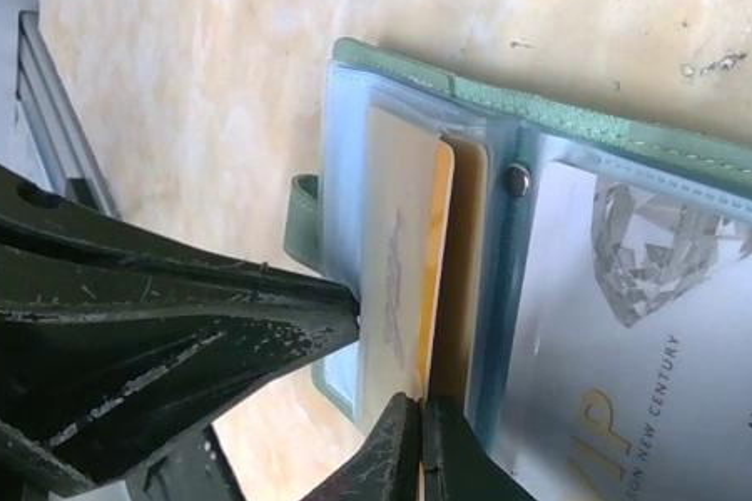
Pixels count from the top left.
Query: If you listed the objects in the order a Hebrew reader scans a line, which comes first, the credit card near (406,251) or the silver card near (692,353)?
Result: The silver card.
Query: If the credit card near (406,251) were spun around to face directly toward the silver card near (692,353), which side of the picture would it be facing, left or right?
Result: Right.
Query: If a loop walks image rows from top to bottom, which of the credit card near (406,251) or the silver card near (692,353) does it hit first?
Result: The credit card.
